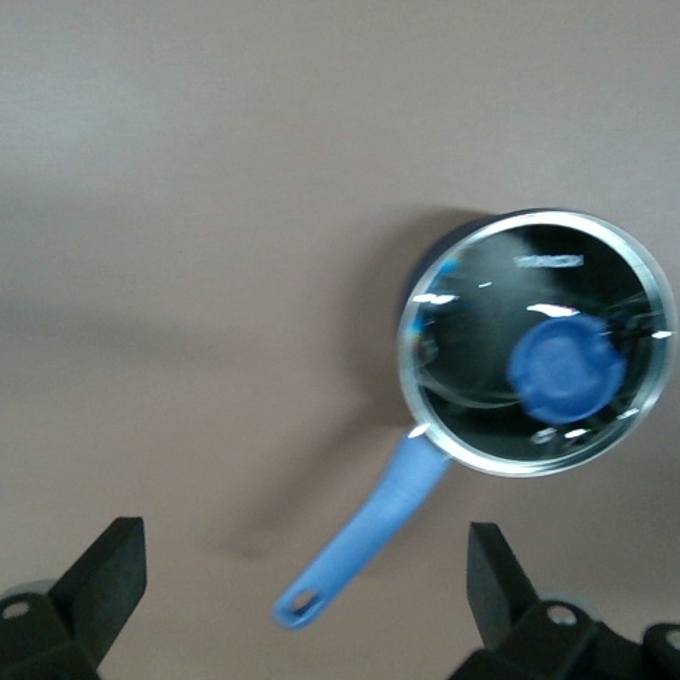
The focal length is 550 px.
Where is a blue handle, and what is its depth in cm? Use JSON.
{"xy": [417, 466], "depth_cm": 36.9}
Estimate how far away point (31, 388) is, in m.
0.439
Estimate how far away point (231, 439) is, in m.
0.451
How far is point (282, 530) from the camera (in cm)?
47.3
